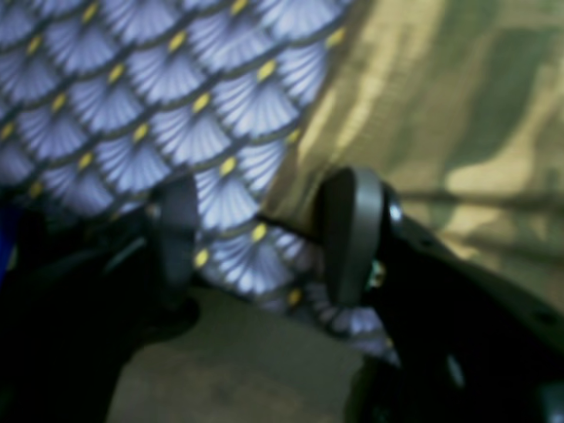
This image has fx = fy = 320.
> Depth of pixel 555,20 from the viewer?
10.9 cm
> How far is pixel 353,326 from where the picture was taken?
12.1 cm
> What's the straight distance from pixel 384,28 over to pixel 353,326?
10.9 cm
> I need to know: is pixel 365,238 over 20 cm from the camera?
No
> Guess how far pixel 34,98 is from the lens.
13.3 cm
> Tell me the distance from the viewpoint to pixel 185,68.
12.4 cm
